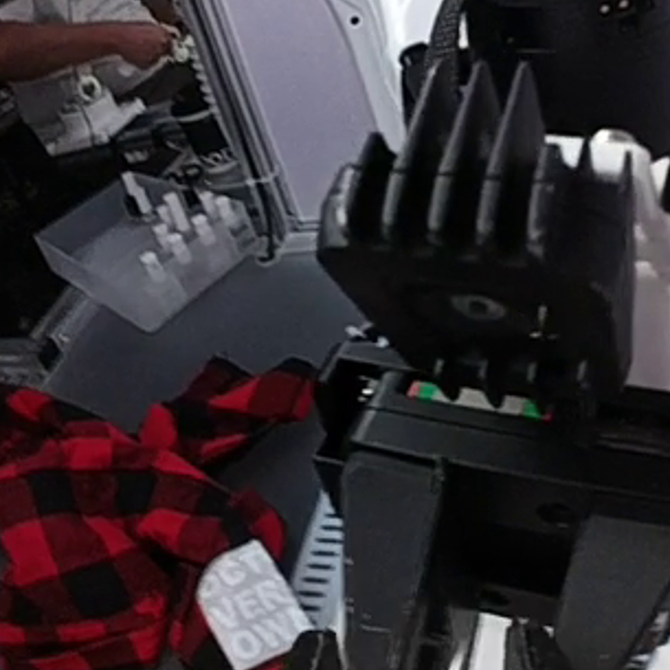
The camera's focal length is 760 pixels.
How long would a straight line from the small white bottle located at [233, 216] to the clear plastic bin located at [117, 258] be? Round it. 19 cm
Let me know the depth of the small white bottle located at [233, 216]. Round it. 82 cm
